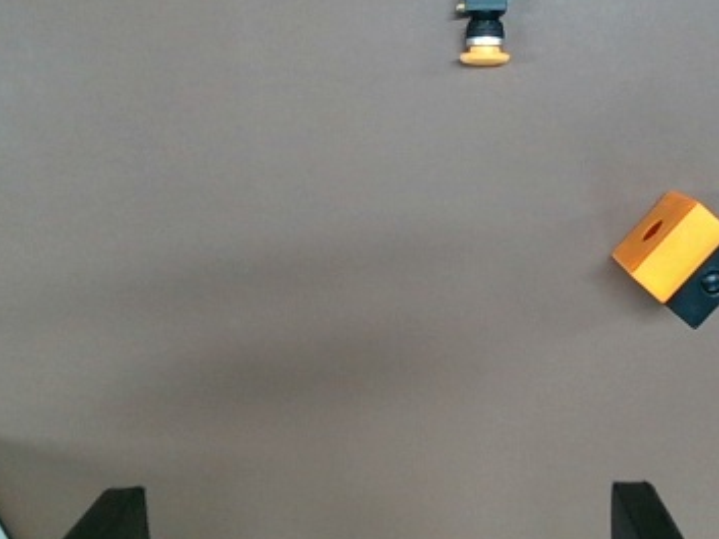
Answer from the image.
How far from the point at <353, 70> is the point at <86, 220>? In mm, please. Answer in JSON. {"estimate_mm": 254}
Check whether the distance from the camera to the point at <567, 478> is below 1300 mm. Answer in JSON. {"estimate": true}
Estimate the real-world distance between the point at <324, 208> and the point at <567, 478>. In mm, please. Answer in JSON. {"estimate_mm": 311}
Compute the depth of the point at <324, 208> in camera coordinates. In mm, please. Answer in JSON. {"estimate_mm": 646}
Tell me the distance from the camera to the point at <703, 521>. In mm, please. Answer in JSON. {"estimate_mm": 671}
